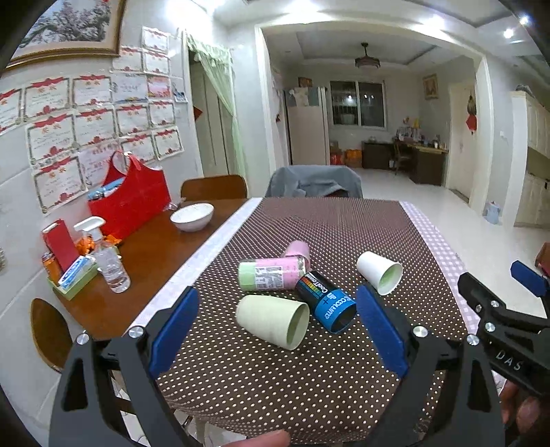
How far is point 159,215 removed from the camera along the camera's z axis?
911mm

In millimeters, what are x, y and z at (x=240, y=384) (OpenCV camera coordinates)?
(-53, 228, 245)

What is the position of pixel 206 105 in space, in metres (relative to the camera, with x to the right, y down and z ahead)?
(-0.904, -1.579, 2.266)

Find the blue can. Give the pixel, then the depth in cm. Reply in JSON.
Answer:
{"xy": [325, 302], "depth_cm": 30.8}

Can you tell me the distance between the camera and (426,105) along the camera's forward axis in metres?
3.253

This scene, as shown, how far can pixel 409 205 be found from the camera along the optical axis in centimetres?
74.1

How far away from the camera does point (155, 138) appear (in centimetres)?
111.0

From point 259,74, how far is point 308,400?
2.882 m

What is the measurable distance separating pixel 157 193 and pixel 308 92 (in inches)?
149.07

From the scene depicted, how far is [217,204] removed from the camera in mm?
932

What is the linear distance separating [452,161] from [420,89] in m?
2.070

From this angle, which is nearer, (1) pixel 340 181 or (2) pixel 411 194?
(1) pixel 340 181

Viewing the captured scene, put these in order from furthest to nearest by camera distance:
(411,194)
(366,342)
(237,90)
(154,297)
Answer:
(411,194), (237,90), (154,297), (366,342)

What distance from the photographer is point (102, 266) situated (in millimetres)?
409

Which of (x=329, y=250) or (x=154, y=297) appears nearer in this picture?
(x=154, y=297)

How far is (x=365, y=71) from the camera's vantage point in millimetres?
3532

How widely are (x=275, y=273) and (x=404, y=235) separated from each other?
1.377 feet

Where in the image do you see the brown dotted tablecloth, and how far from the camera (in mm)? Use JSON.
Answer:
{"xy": [309, 378], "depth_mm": 247}

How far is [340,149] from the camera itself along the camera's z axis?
4515mm
